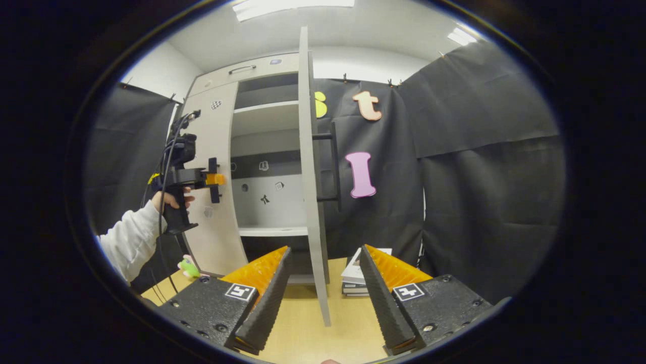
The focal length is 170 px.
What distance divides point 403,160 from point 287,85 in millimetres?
876

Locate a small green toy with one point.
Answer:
(187, 266)

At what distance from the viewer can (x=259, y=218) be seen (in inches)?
29.06

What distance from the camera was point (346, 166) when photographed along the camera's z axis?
0.98 meters

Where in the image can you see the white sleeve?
[128, 240]

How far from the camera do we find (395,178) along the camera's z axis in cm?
100.4

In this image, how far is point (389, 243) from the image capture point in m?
1.04

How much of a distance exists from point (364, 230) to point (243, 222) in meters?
0.74

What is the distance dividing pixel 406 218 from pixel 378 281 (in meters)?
1.10

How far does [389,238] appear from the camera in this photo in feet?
3.38

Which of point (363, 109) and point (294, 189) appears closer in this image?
point (294, 189)

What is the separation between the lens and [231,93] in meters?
0.40

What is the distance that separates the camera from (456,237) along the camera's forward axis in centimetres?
70.8

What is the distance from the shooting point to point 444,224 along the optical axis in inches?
32.19

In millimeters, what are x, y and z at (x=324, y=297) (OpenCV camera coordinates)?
(0, 209, 210)

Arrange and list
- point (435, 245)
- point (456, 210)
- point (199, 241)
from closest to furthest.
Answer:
point (199, 241)
point (456, 210)
point (435, 245)

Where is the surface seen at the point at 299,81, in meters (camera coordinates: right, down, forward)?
(-0.036, -0.172, 0.188)

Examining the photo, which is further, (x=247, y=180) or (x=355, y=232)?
(x=355, y=232)
